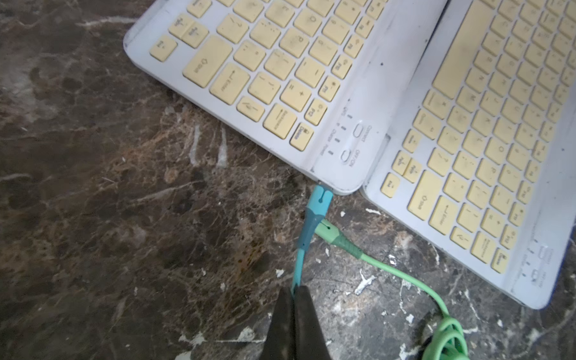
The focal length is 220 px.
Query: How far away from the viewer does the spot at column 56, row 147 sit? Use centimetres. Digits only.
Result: 12.5
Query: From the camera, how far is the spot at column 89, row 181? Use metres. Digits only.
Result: 0.125
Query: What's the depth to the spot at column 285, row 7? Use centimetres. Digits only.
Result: 14.1
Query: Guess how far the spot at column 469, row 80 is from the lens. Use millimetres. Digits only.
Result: 152
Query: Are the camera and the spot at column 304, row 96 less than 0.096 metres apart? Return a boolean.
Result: False
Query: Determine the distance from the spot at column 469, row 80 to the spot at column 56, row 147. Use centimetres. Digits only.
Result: 27.1
